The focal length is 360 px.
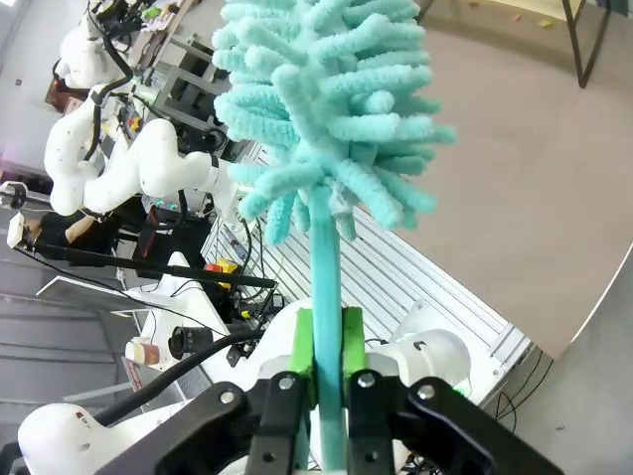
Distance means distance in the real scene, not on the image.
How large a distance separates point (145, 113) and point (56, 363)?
260.4cm

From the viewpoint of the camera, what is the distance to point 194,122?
7.551 ft

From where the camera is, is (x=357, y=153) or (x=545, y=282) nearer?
(x=357, y=153)

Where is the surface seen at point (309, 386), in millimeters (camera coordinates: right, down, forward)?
(-2, 48, 109)

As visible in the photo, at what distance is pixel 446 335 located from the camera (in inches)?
25.14

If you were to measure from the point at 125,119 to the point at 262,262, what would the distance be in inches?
80.28

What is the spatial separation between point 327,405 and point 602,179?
0.532m

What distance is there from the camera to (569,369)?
39.96 inches

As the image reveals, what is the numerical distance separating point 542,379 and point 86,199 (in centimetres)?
167.0

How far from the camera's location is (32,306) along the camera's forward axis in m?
3.013

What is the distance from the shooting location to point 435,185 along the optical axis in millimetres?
601

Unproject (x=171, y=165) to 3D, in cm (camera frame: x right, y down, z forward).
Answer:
(-38.8, -19.4, 89.4)

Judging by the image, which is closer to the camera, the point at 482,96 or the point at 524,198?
the point at 524,198

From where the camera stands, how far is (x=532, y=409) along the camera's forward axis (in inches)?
42.20

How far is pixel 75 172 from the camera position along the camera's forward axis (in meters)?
0.903

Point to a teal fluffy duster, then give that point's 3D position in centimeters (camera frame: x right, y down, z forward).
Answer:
(327,109), at (0.3, -3.5, 9.4)

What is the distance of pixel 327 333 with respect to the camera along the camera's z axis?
0.116 meters
